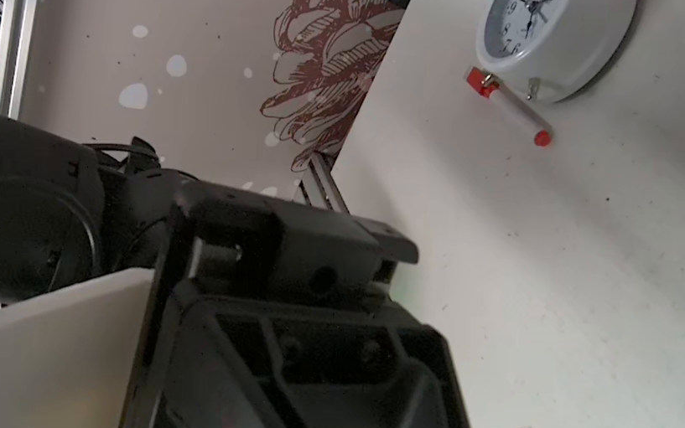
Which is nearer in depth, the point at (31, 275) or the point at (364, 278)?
The point at (364, 278) is closer.
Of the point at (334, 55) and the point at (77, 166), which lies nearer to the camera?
The point at (77, 166) is nearer the lens.
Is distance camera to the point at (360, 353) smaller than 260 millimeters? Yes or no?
Yes.
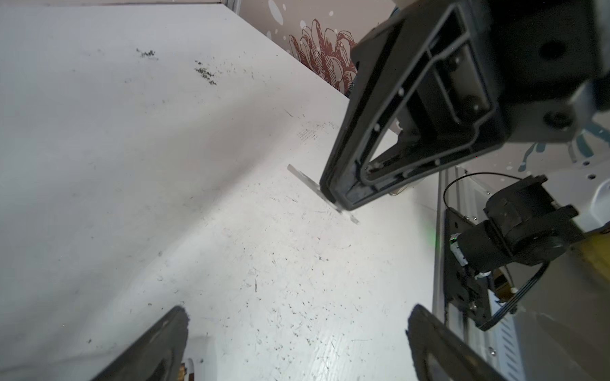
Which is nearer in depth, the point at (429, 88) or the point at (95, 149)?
The point at (429, 88) is closer.
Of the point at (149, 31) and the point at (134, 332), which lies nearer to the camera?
The point at (134, 332) is nearer the lens.
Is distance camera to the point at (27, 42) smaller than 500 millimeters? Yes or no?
Yes.
